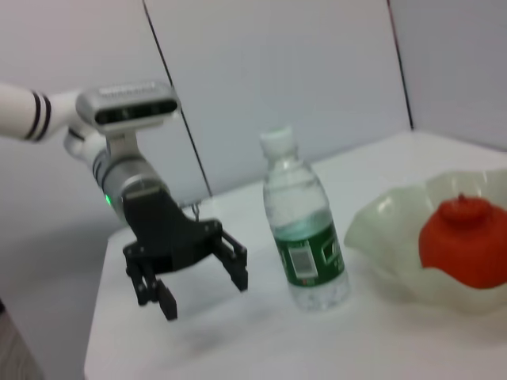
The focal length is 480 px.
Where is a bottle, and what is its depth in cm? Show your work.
Location: (305, 229)
Edge pixels: (276, 130), (325, 309)
Size in the image = sqrt((325 - 276)^2 + (309 - 130)^2) = 186 px
Real size ≈ 17.7 cm
Distance = focal length * real size / size in the image = 480 * 17.7 / 186 = 45.7 cm
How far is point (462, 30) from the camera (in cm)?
69.3
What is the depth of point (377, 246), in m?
0.48
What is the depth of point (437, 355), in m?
0.37
